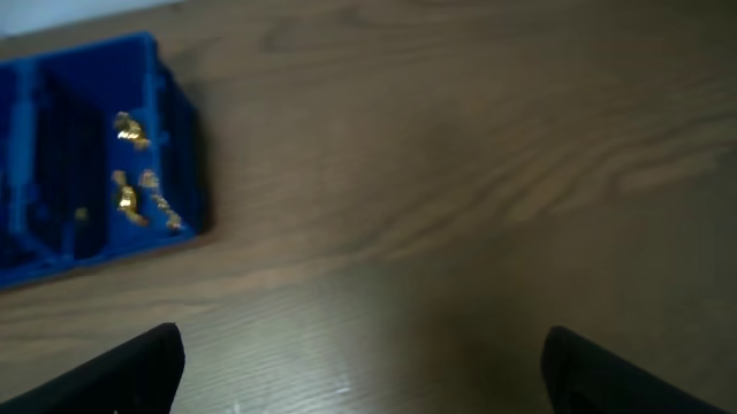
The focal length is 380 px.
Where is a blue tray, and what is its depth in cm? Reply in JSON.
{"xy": [67, 87], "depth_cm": 32.5}
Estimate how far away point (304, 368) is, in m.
0.295
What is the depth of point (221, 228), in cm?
33.5
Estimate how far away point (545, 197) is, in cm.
34.3
